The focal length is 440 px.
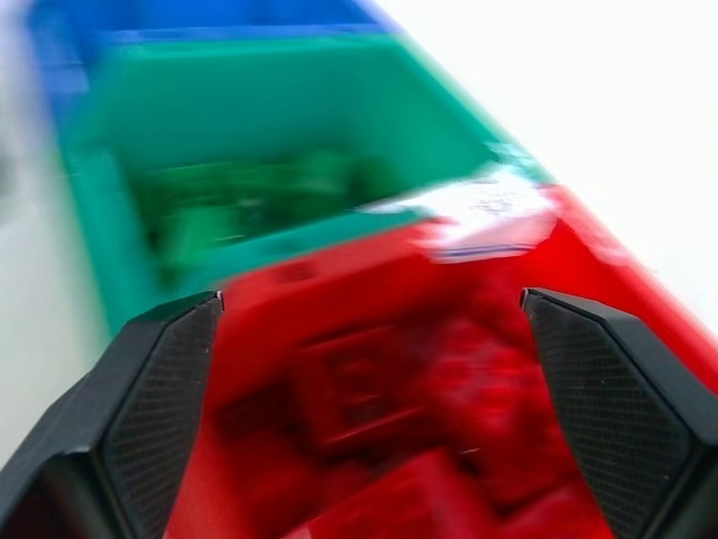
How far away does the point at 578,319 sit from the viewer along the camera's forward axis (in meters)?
0.078

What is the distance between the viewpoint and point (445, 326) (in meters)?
0.178

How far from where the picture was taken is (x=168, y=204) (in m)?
0.194

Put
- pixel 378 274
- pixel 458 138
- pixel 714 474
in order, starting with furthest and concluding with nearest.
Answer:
pixel 458 138 > pixel 378 274 > pixel 714 474

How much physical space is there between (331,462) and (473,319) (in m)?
0.078

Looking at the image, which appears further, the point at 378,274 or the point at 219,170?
the point at 219,170

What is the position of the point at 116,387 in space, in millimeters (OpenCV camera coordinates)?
(-32, 16, 60)

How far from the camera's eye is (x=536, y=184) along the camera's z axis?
0.169 meters

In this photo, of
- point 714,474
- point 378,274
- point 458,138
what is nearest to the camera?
point 714,474

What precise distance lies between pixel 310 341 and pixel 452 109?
0.124 metres

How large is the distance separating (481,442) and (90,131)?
18.8 cm

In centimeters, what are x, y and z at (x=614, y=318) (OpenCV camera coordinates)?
(4.4, 0.8, 7.3)

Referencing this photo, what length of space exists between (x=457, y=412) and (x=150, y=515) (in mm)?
111

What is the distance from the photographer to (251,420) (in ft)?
0.510

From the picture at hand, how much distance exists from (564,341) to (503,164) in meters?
0.111

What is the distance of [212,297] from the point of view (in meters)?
0.097

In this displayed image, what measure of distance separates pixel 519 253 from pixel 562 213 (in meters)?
0.021

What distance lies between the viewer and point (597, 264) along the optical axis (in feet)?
0.516

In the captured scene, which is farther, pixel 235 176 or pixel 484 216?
pixel 235 176

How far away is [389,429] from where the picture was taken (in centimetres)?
15.0

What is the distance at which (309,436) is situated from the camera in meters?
0.145

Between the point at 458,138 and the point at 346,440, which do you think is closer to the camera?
the point at 346,440

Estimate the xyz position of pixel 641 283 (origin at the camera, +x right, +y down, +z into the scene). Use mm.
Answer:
(99, 5, 150)
